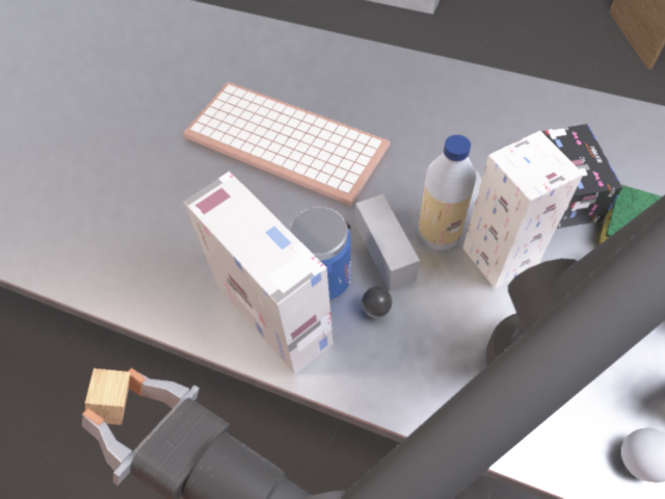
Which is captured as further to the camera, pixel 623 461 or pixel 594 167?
pixel 594 167

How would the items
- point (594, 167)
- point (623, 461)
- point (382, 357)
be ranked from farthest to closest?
1. point (594, 167)
2. point (382, 357)
3. point (623, 461)

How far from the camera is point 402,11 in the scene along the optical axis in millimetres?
2296

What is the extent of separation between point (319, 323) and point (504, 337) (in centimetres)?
22.5

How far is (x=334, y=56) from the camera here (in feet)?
3.469

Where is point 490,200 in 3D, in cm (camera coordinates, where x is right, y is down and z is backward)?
(18.6, -5.8, -71.3)

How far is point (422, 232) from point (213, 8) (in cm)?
63.6

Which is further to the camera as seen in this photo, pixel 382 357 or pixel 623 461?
pixel 382 357

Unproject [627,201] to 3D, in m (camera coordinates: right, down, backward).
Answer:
(0.397, -0.065, -0.824)

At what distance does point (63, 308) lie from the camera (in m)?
0.827

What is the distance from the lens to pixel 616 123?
0.952 m

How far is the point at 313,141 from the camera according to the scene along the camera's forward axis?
3.068 ft

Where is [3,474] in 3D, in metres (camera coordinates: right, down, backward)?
(-0.792, 0.542, -1.436)

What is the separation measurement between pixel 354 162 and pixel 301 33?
33.0 cm

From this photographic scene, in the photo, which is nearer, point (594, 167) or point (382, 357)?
point (382, 357)

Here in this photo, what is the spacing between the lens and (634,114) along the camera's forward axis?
0.959m

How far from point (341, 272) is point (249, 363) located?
16.3 centimetres

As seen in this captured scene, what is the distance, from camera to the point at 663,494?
66.5 centimetres

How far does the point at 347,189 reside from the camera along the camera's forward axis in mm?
880

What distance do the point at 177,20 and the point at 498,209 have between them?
74.7cm

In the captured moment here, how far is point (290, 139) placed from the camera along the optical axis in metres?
0.935

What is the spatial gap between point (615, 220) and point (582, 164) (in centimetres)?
8.6

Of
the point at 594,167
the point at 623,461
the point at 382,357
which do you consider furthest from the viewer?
the point at 594,167
